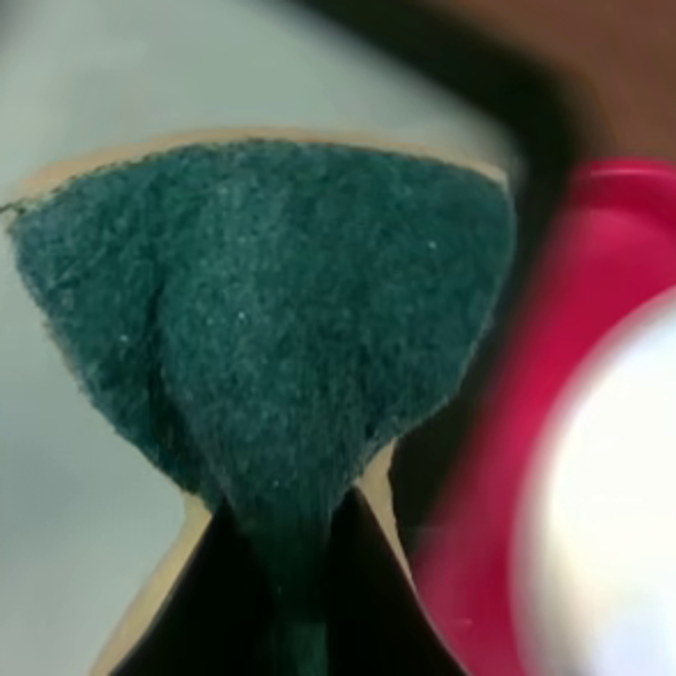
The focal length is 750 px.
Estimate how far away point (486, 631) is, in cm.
24.3
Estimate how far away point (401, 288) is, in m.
0.083
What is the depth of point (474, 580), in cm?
24.3
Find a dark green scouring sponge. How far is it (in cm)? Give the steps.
Pixel: (263, 274)
Edges: (145, 452), (506, 199)
Apparent span = √((506 - 145)² + (452 - 199)²) = 441 px
Physical span ≈ 5.0 cm
Distance from the camera = focal length · physical span / apparent span = 750 · 5.0 / 441 = 8.5 cm
